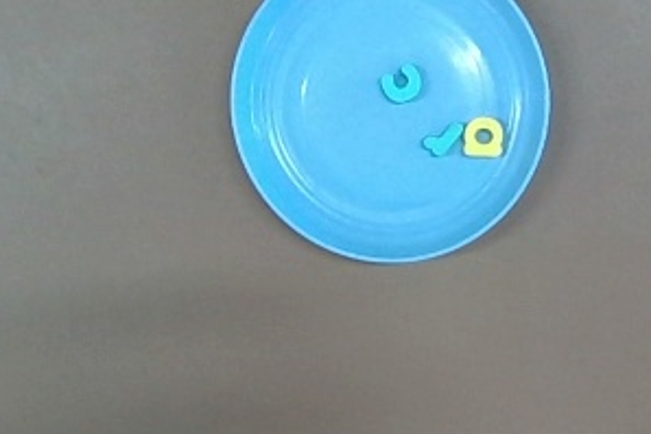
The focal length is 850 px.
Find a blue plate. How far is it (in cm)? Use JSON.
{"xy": [320, 136], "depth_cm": 54.8}
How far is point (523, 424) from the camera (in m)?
0.582
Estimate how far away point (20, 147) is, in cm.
56.0
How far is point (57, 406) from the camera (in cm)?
59.0
